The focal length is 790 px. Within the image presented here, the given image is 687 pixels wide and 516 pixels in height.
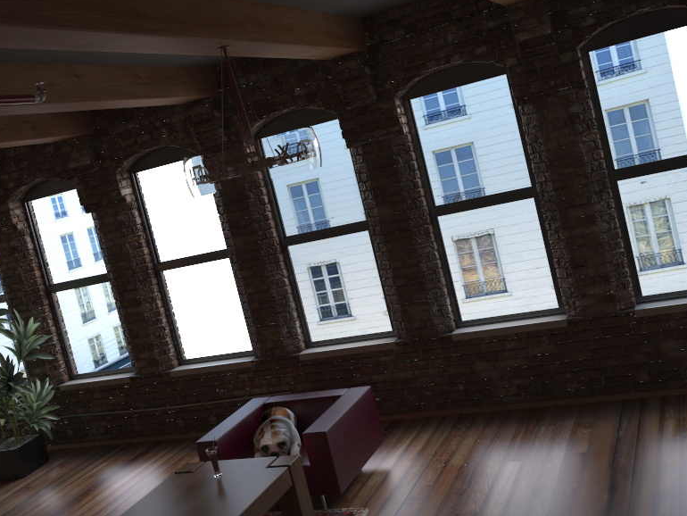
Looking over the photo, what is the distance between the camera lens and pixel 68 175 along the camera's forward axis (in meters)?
7.83

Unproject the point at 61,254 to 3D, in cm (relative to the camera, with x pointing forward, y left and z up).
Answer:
(839, 299, 4)

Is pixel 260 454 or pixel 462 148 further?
pixel 462 148

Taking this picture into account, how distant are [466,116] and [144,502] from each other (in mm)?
3748

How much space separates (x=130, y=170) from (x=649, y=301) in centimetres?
490

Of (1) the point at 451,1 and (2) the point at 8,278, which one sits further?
(2) the point at 8,278

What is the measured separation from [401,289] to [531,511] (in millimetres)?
2341

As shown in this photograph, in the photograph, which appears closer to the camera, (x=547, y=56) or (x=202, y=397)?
(x=547, y=56)

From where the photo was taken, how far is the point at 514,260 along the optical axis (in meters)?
6.48

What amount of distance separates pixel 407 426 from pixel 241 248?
7.10 ft

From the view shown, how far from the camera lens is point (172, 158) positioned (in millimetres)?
7546

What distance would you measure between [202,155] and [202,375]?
3886 mm

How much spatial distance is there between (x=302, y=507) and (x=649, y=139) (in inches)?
143

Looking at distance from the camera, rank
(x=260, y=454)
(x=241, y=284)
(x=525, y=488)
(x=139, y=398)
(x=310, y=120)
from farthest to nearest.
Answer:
(x=139, y=398)
(x=241, y=284)
(x=310, y=120)
(x=260, y=454)
(x=525, y=488)

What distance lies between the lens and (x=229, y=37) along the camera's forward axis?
4.40 m

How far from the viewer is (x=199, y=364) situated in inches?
309

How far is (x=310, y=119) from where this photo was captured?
6.90 m

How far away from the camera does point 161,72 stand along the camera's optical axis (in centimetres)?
624

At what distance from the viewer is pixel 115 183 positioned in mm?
7623

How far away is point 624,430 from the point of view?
222 inches

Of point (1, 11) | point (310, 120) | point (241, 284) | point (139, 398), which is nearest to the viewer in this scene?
point (1, 11)

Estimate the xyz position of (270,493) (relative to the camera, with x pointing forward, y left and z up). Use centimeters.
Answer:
(479, 43, -139)

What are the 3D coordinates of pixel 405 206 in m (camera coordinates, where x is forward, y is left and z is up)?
(6.56, -0.52, 0.43)
